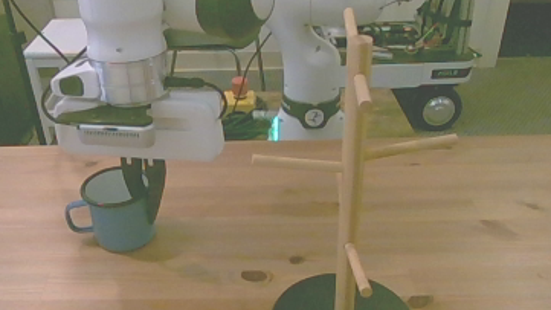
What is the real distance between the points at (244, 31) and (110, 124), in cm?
18.8
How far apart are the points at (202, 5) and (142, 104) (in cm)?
12.6
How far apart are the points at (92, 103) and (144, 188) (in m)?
0.127
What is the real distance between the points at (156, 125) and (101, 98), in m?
0.069
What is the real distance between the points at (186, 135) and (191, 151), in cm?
2.1
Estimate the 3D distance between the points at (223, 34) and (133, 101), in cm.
12.1
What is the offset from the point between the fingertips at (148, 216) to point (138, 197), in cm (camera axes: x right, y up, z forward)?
-1.0, 2.4, -2.5
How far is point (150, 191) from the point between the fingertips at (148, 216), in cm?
4.7
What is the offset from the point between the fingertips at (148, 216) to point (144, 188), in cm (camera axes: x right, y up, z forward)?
-0.1, 3.6, -3.4
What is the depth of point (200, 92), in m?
0.654
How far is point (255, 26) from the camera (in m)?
0.636
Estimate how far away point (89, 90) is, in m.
0.647
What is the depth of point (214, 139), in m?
0.666
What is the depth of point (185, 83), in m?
0.652
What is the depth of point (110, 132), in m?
0.690
